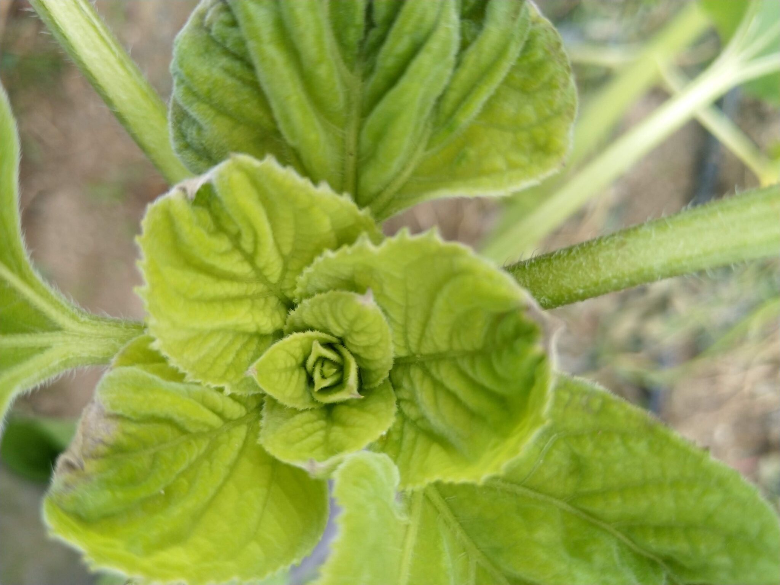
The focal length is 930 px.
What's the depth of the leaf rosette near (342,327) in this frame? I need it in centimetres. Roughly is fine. about 16 cm
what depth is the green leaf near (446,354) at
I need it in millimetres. about 158 mm
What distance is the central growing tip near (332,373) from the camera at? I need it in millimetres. about 166 mm
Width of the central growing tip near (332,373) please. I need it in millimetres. about 9 mm
